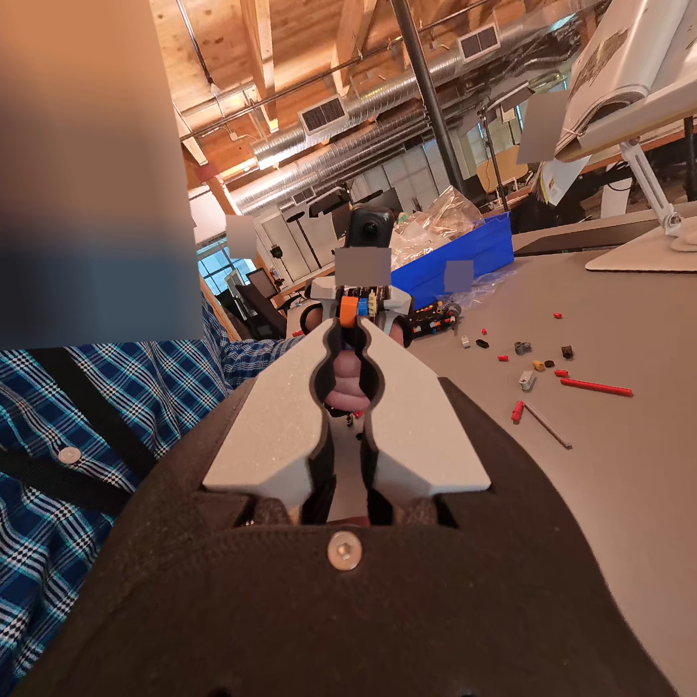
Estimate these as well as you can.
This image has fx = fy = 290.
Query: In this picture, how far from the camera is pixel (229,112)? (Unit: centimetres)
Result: Maybe 426.2 centimetres.
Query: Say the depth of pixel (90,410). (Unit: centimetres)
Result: The camera is 18.0 centimetres from pixel (90,410).
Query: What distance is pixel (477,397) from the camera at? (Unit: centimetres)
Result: The depth is 29.3 centimetres.
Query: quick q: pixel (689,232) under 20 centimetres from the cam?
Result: no
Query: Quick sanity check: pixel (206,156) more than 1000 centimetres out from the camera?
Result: no
